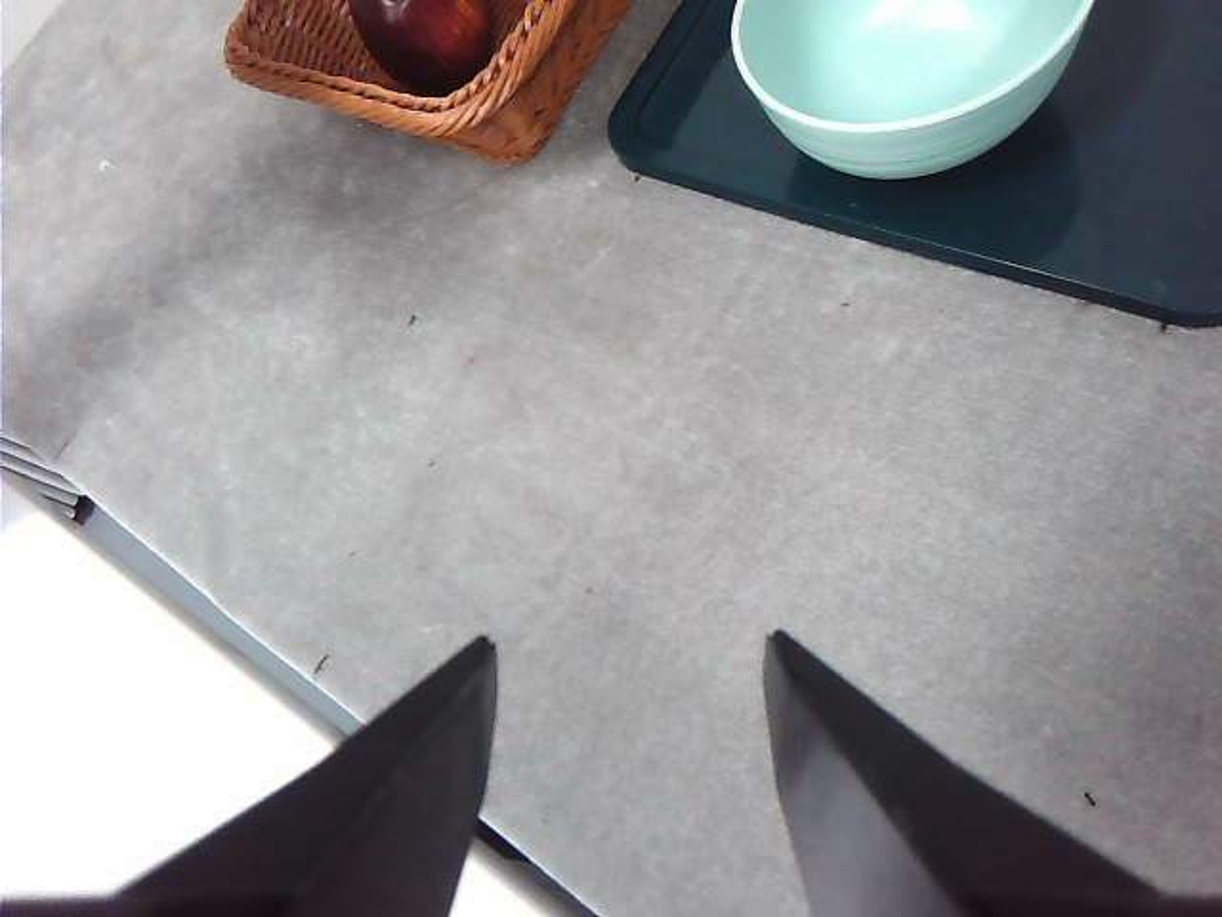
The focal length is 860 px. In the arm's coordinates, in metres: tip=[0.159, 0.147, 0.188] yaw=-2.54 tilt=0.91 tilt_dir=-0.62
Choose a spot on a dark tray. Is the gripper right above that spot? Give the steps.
Dark tray: pixel (1096, 205)
Where the gripper would land: (851, 786)
Error right in the picture ≈ 0.105 m
Error up in the picture ≈ 0.185 m
Picture right, in the arm's axes = (cos(yaw), sin(yaw)) = (cos(-2.54), sin(-2.54)) = (-0.824, -0.566)
Picture up, in the arm's axes = (-sin(yaw), cos(yaw)) = (0.566, -0.824)
Move = error right * picture right + error up * picture up = 0.105 * (-0.824, -0.566) + 0.185 * (0.566, -0.824) = (0.018, -0.212) m
Target = tip + move = (0.159, 0.147) + (0.018, -0.212) = (0.177, -0.065) m
Distance to move = sqrt(0.018^2 + (-0.212)^2) = 0.213 m
Lined up (within 0.02 m)? 0.213 >= 0.02, so no
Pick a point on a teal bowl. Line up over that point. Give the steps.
Teal bowl: pixel (881, 86)
Where the gripper would land: (851, 786)
Error right in the picture ≈ 0.043 m
Error up in the picture ≈ 0.263 m
Picture right, in the arm's axes = (cos(yaw), sin(yaw)) = (cos(-2.54), sin(-2.54)) = (-0.824, -0.566)
Picture up, in the arm's axes = (-sin(yaw), cos(yaw)) = (0.566, -0.824)
Move = error right * picture right + error up * picture up = 0.043 * (-0.824, -0.566) + 0.263 * (0.566, -0.824) = (0.113, -0.241) m
Target = tip + move = (0.159, 0.147) + (0.113, -0.241) = (0.272, -0.094) m
Distance to move = sqrt(0.113^2 + (-0.241)^2) = 0.266 m
Lined up already (within 0.02 m)? 0.266 >= 0.02, so no
